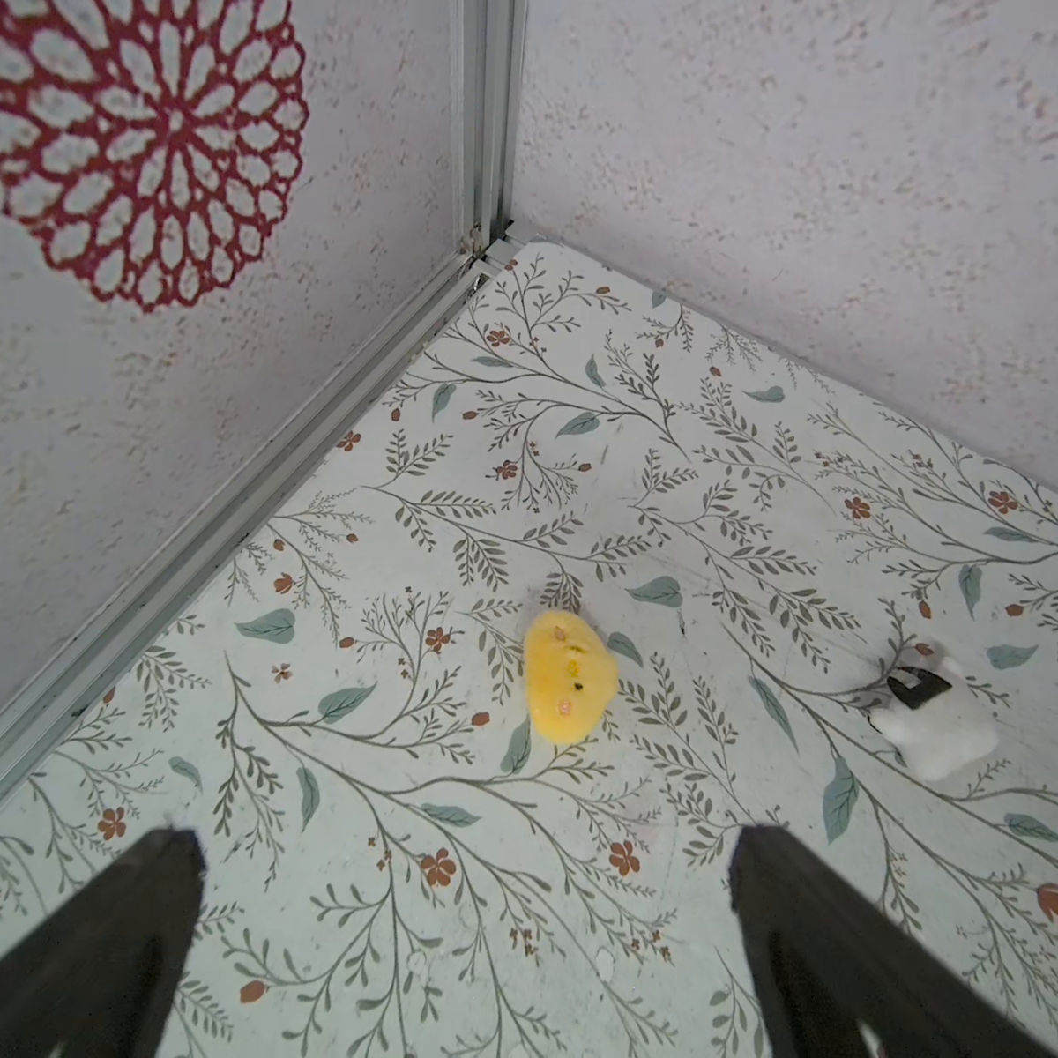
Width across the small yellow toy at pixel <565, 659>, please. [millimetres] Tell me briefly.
roughly 47 mm
